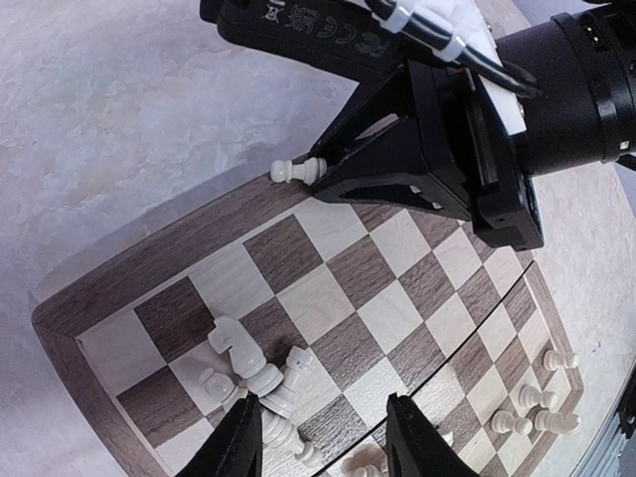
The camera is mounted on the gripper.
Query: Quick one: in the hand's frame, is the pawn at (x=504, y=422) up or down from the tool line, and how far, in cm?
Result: The TCP, moving up or down in gripper coordinates to center on the pawn at (x=504, y=422), needs to go 10.0 cm down.
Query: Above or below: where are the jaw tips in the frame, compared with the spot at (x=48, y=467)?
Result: In the frame, the jaw tips are above the spot at (x=48, y=467).
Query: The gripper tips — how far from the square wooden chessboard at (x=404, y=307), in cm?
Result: Around 10.5 cm to the square wooden chessboard at (x=404, y=307).
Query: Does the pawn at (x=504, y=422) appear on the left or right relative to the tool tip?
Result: Right, no doubt.
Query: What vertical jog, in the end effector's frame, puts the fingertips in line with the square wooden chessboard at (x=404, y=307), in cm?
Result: The gripper's vertical error to the square wooden chessboard at (x=404, y=307), expressed in its own frame, is 2.9 cm down.
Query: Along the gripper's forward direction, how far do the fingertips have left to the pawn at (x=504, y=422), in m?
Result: I'd say 0.050 m.
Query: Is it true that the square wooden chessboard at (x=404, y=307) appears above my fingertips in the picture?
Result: Yes.
